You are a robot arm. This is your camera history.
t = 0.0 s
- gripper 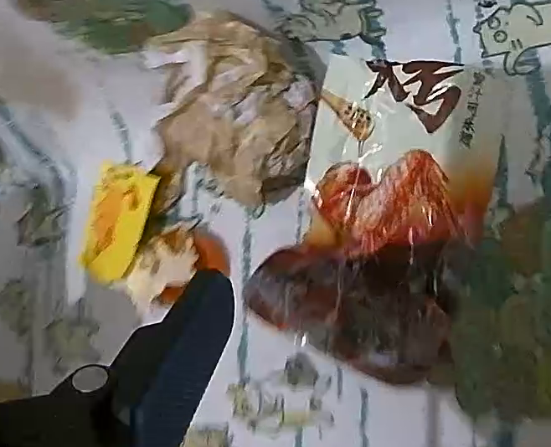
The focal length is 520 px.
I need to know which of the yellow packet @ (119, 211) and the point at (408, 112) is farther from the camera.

the yellow packet @ (119, 211)

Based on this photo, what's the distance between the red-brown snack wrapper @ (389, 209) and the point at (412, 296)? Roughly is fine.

approximately 0.03 m

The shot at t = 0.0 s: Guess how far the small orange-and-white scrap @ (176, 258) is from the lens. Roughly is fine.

approximately 0.21 m

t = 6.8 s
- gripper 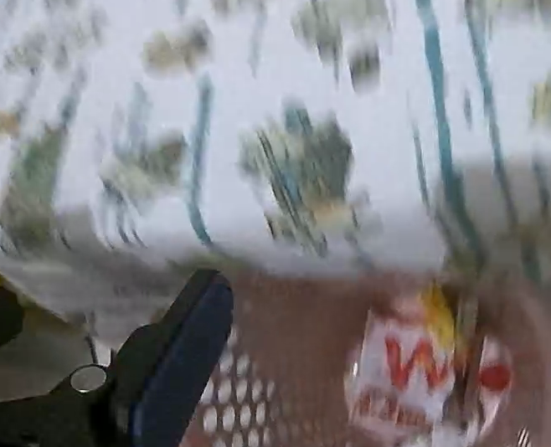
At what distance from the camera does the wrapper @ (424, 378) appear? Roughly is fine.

approximately 0.44 m

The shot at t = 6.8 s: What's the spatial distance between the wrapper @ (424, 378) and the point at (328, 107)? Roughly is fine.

approximately 0.33 m

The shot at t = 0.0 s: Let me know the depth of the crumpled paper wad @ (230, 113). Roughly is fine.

approximately 0.17 m

